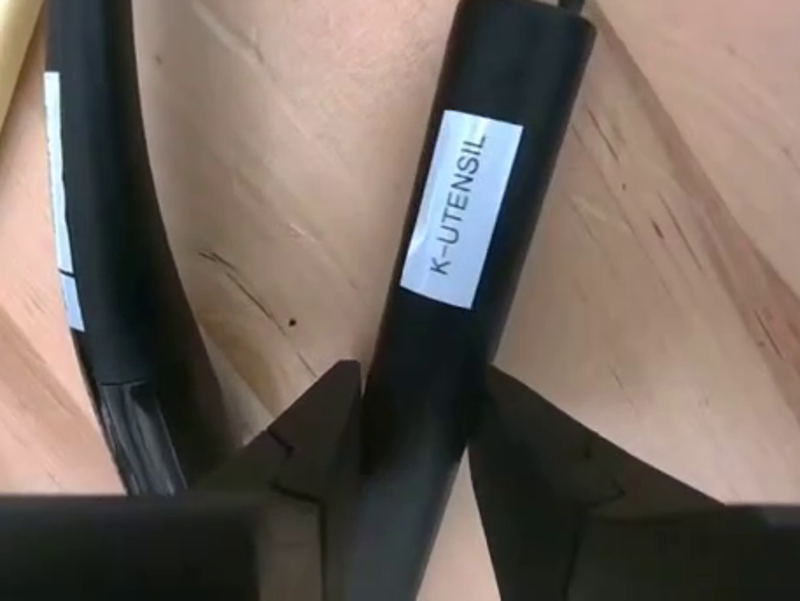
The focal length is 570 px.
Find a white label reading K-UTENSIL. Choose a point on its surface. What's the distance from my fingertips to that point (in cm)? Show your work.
Where the fingertips would meet: pixel (423, 385), depth ~ 10.9 cm
White label reading K-UTENSIL: pixel (471, 205), depth ~ 8.1 cm
Ahead = object depth - fingertip depth = 8.1 - 10.9 = -2.8 cm
Right of the fingertips ~ 0.4 cm
Down from the fingertips ~ -3.0 cm
Straight-line distance = sqrt(ahead**2 + right**2 + down**2) = sqrt((-2.8)**2 + 0.4**2 + (-3.0)**2) = 4.1 cm
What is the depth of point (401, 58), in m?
0.093
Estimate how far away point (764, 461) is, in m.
0.099
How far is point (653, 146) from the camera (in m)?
0.088
